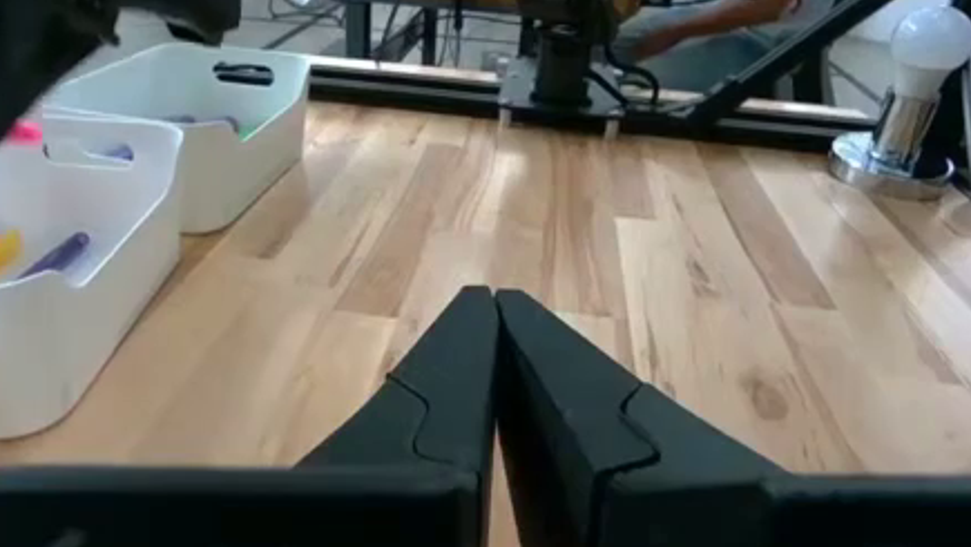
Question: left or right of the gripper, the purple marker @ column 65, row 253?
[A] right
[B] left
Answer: B

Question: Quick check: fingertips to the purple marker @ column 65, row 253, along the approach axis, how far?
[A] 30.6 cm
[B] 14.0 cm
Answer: A

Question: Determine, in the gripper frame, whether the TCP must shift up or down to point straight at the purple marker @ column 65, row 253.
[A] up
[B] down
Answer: B

